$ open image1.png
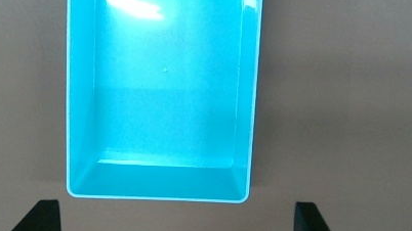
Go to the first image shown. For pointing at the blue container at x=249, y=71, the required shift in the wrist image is up.
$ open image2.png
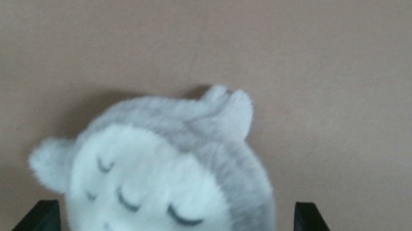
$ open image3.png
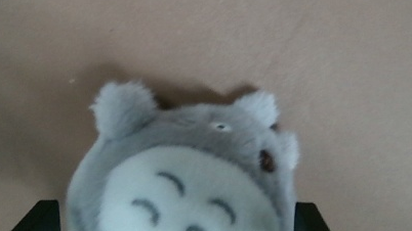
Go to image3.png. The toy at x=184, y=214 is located 2.1cm from the end effector's fingertips.
